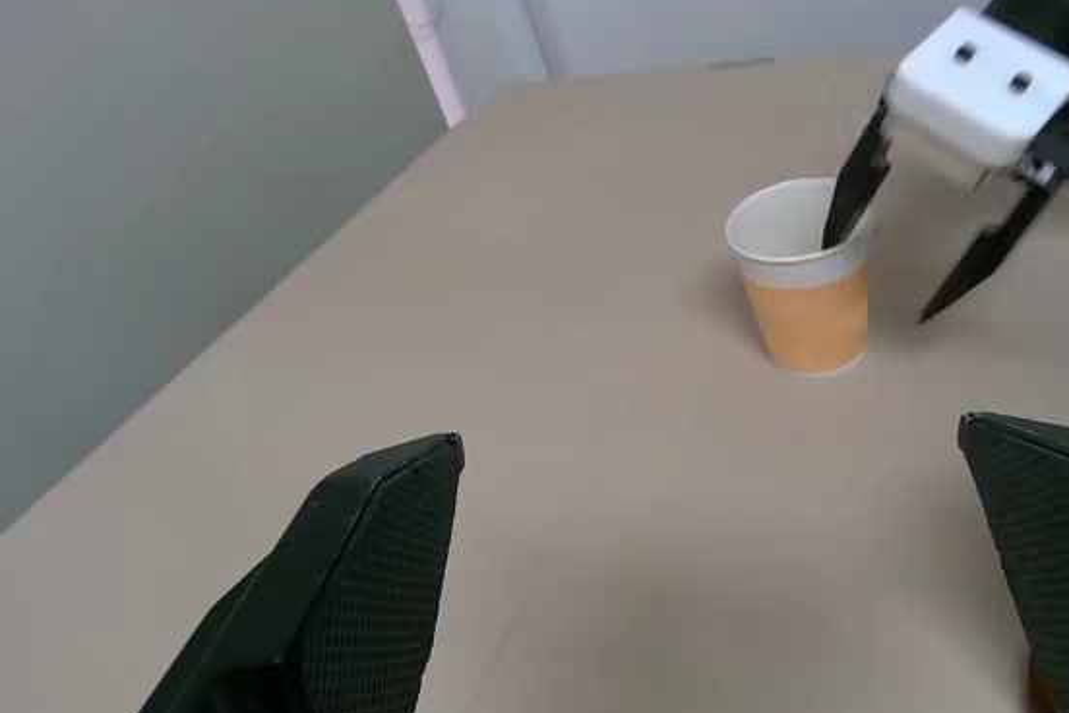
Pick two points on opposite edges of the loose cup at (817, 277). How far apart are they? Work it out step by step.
Actual span: about 10.0 cm
Endpoints: (784, 182), (848, 363)
Span in the image = sqrt((848 - 784)^2 + (363 - 182)^2) = 192 px
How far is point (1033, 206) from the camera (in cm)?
28.3
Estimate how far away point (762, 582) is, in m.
0.319
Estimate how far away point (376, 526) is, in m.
0.074
